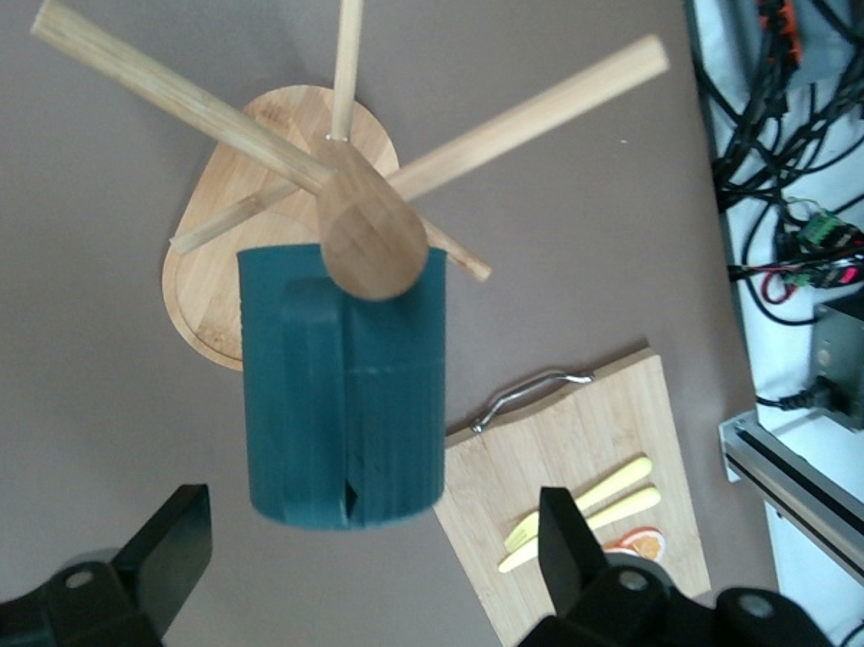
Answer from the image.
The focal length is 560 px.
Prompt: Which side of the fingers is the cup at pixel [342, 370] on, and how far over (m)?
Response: 0.009 to the left

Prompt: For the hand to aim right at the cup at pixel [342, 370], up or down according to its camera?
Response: up

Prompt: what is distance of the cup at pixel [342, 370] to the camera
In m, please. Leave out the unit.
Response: 0.161

